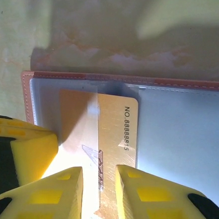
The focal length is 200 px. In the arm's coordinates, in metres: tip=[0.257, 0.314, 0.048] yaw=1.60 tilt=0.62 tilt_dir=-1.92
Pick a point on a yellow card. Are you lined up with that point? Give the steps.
Yellow card: at (117, 123)
Where the gripper would land, going straight down: (122, 153)
Offset right in the picture ~ -0.003 m
Offset up in the picture ~ 0.018 m
Picture right, in the arm's axes = (cos(yaw), sin(yaw)) = (cos(1.60), sin(1.60)) = (-0.029, 1.000)
Picture up, in the arm's axes = (-sin(yaw), cos(yaw)) = (-1.000, -0.029)
Move = offset right * picture right + offset up * picture up = -0.003 * (-0.029, 1.000) + 0.018 * (-1.000, -0.029) = (-0.018, -0.004) m
Target = tip + move = (0.257, 0.314) + (-0.018, -0.004) = (0.239, 0.310) m
Length of the move = sqrt((-0.018)**2 + (-0.004)**2) = 0.018 m
Lined up (within 0.02 m)? 0.018 < 0.02, so yes
